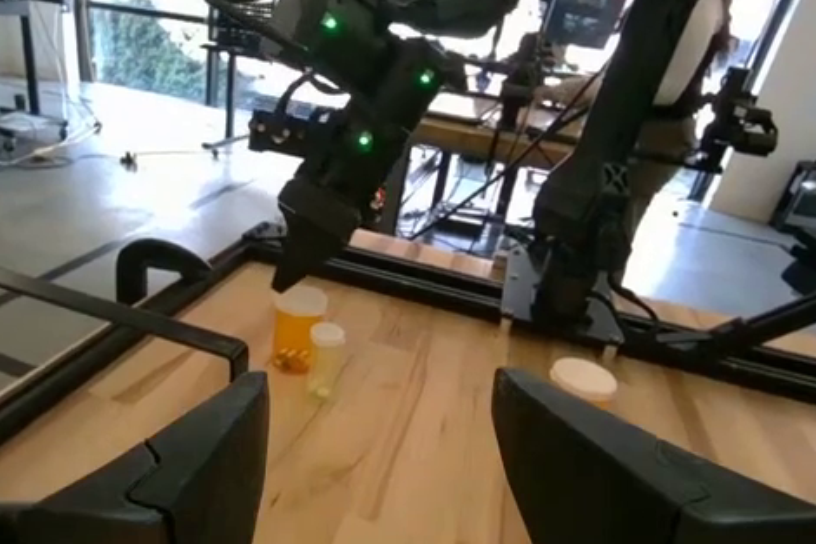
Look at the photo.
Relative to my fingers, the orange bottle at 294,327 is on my left.
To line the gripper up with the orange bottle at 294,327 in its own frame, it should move 4.0 centimetres left and 13.0 centimetres down.
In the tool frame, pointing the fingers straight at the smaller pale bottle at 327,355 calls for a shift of 1.2 centimetres left and 13.9 centimetres down.
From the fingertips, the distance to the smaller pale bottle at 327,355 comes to 33.5 centimetres.
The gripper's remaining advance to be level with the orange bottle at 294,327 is 34.0 centimetres.
